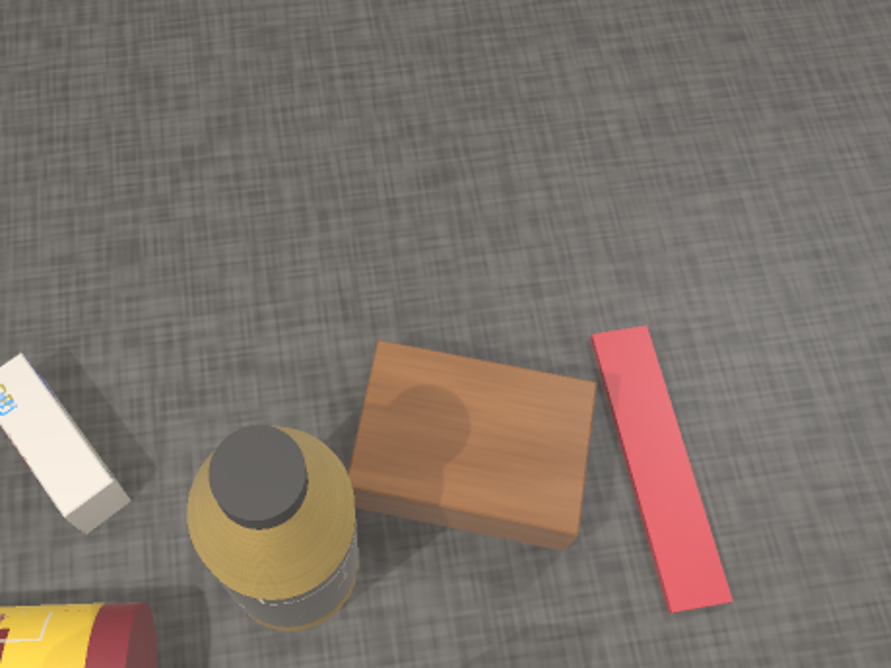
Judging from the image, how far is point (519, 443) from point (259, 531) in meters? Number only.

0.151

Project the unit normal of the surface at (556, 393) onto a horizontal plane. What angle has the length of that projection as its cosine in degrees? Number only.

90

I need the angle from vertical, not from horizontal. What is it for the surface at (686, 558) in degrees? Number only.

90

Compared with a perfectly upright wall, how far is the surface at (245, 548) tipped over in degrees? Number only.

28

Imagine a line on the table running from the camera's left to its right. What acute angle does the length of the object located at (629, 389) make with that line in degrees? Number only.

79

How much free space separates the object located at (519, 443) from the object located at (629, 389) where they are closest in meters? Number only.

0.013

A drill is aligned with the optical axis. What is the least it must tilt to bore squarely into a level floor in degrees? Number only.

23

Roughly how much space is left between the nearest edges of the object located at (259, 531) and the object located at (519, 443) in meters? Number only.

0.005

